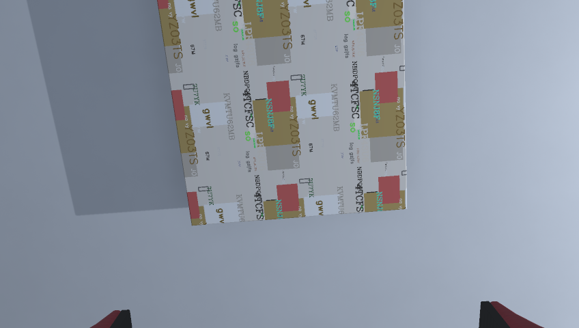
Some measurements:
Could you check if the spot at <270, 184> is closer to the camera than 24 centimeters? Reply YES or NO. NO
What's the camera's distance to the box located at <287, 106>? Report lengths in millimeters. 348 millimeters
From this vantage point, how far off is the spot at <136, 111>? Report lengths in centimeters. 39.8 centimeters
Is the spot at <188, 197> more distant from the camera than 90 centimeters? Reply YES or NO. NO
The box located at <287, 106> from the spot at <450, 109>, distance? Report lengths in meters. 0.154 meters
